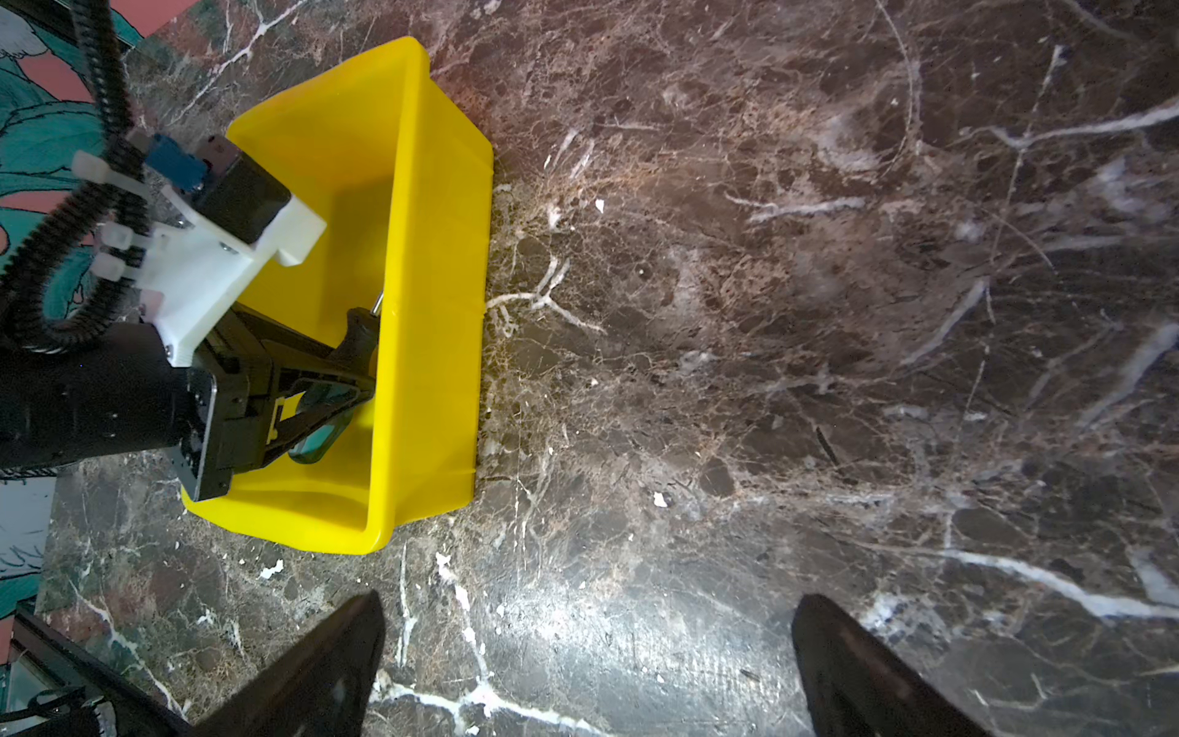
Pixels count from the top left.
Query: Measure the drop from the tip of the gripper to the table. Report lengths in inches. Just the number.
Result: 4.6
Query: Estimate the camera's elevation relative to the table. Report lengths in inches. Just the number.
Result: 8.2
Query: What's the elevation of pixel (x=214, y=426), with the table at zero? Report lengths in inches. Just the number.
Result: 4.1
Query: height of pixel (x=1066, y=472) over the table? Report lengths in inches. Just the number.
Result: 0.0
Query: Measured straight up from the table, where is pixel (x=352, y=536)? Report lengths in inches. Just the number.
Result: 2.9
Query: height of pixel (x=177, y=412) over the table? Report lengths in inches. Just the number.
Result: 4.3
